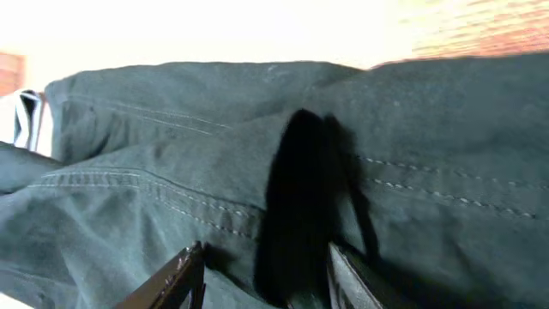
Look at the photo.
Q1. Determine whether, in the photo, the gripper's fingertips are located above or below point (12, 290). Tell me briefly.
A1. In the photo, the gripper's fingertips are above point (12, 290).

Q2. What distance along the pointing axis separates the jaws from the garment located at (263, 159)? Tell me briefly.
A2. 1.0 centimeters along the approach axis.

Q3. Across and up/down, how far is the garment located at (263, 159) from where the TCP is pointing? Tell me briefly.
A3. About 0.3 centimeters to the left and 3.2 centimeters up.

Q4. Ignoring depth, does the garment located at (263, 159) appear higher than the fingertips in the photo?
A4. Yes.

